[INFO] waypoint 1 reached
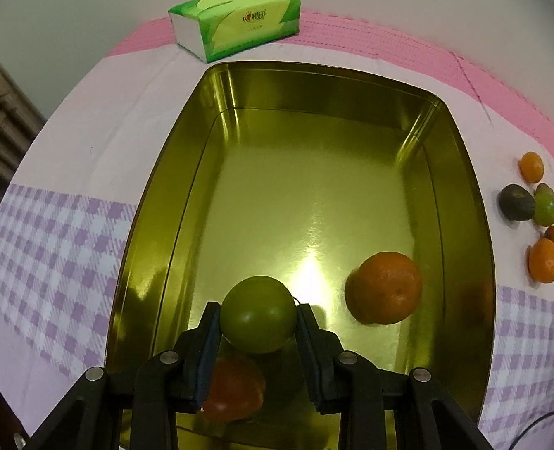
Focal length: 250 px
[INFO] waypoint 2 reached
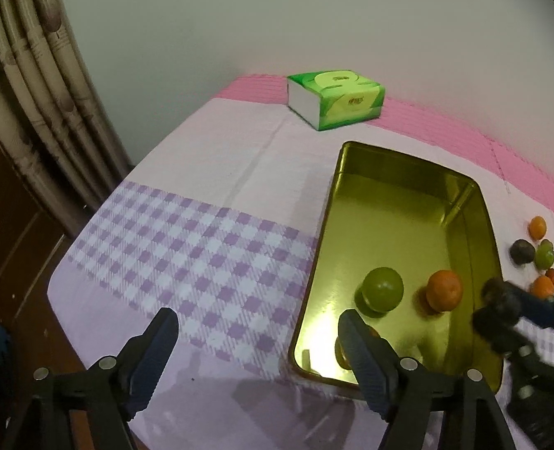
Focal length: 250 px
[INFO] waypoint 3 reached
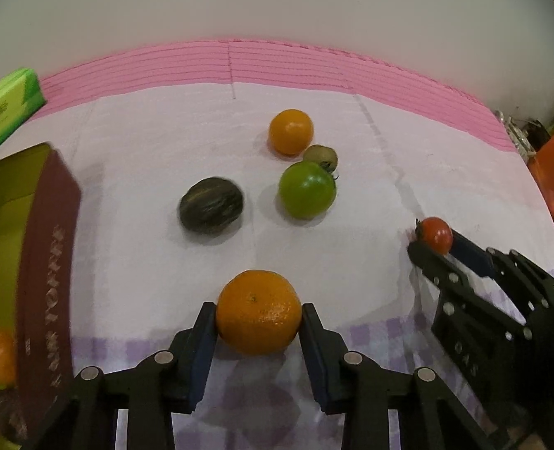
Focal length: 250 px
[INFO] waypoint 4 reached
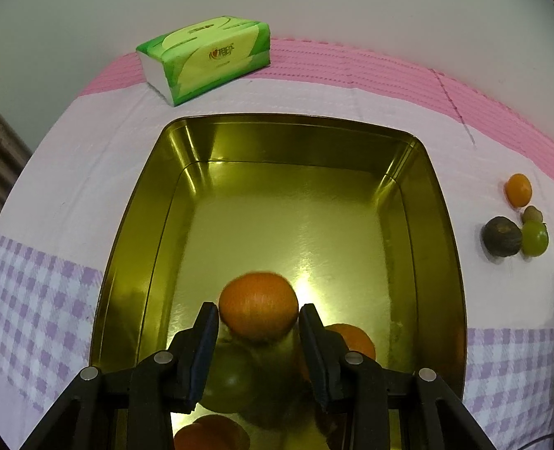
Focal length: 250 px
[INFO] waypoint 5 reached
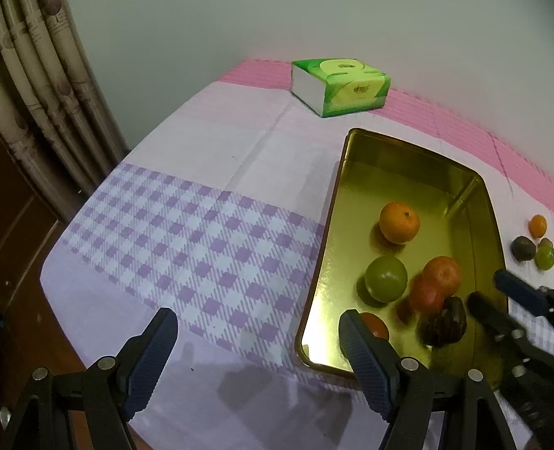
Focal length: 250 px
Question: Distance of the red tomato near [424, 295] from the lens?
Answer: ~17.2 cm.

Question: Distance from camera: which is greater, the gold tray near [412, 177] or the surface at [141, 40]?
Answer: The surface at [141, 40].

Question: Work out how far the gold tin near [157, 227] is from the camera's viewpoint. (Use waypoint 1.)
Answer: ~12.1 cm.

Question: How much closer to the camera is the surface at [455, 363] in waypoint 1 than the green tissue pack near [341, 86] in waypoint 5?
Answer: 20.7 cm.

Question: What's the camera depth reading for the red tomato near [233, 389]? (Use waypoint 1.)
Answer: ~9.4 cm.

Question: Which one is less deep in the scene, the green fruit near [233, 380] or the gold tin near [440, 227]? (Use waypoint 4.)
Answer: The green fruit.

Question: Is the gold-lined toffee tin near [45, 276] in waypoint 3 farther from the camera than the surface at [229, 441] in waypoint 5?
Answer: No.

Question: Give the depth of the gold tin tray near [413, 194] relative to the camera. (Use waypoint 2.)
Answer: ~27.5 cm.

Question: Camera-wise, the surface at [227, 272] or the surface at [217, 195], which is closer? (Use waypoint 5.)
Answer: The surface at [227, 272].

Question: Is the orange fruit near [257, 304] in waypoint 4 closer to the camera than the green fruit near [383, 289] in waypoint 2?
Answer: Yes.

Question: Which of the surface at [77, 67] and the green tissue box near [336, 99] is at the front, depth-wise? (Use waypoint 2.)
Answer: The green tissue box near [336, 99].

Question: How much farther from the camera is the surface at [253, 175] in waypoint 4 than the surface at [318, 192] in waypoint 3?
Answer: 3.6 cm.

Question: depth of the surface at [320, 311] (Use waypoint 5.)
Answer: ~18.9 cm.

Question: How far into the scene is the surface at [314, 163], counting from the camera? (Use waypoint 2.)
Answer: ~31.0 cm.

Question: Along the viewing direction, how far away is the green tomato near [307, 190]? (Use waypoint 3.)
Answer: ~14.7 cm.

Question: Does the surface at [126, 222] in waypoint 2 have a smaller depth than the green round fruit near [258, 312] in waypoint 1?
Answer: No.

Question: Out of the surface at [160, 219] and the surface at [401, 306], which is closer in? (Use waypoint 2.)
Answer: The surface at [401, 306].

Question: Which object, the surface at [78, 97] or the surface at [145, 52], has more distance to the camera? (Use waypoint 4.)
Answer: The surface at [78, 97].

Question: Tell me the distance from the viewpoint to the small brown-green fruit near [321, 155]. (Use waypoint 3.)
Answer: ~16.9 cm.

